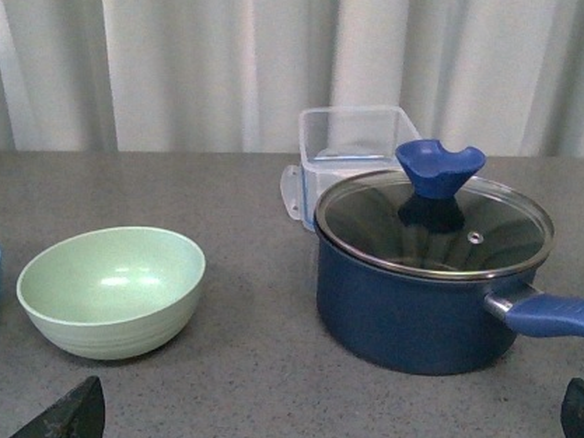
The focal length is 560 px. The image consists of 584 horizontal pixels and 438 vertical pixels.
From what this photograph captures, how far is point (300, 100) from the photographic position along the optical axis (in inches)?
30.01

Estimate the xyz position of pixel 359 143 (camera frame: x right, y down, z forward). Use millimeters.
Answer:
(89, -100, 760)

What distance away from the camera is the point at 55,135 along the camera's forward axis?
2.589 ft

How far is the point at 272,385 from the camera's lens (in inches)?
14.76

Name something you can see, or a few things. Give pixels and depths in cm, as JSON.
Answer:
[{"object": "green bowl", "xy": [111, 291], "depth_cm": 45.4}]

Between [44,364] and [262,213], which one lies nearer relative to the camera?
[44,364]

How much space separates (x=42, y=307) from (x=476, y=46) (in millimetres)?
607

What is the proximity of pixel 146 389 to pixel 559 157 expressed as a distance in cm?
65.9

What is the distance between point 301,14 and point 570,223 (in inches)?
15.76

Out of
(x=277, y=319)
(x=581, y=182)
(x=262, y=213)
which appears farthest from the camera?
(x=581, y=182)

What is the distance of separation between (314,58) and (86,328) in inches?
20.40

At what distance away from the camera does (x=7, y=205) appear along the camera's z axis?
2.089ft

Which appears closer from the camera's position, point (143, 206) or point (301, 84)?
point (143, 206)

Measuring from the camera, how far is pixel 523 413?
1.163ft

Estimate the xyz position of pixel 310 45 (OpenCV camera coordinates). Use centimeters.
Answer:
(2.3, -22.3, 74.0)

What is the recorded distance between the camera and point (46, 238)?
0.565 meters

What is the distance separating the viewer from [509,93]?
0.762m

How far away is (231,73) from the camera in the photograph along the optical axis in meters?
0.762
